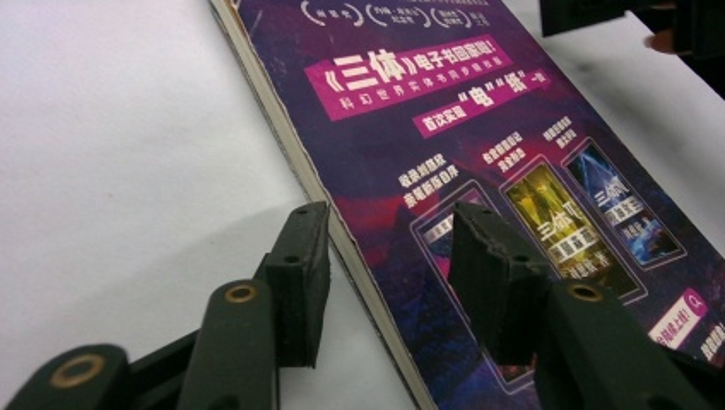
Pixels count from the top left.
From where the picture was taken, the point at (72, 344) is about 3 inches away.
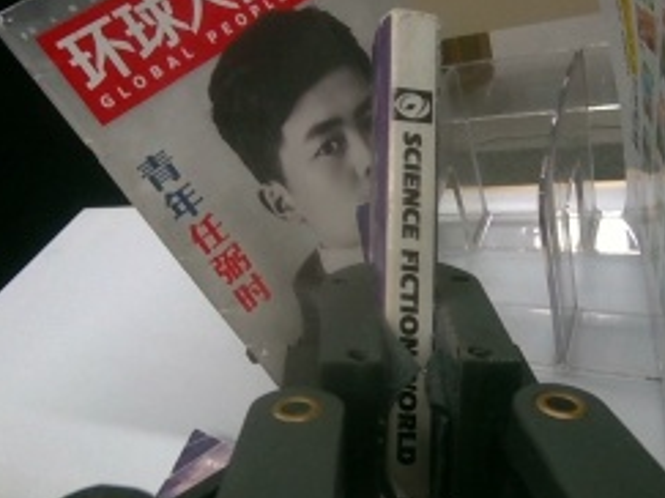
From where the picture was taken, the point at (45, 392) is about 19 inches away.
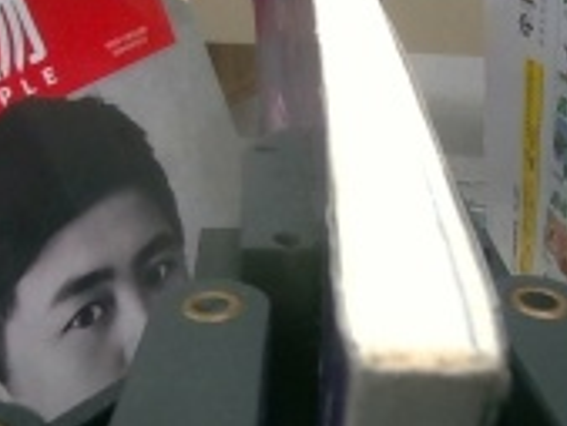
From where the picture was taken, the point at (555, 323) is about 3 inches away.
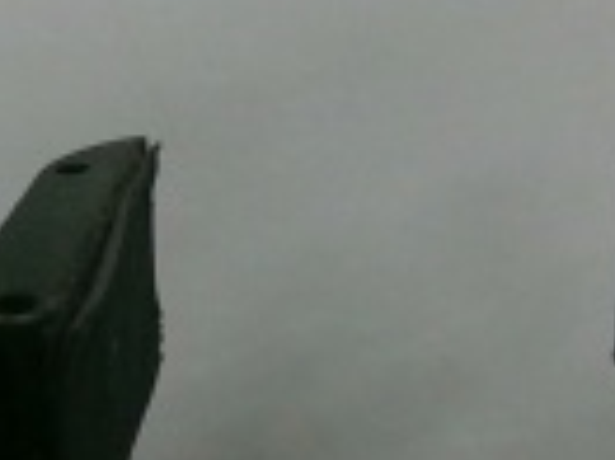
From where the picture was taken, the point at (612, 63) is about 6 inches away.
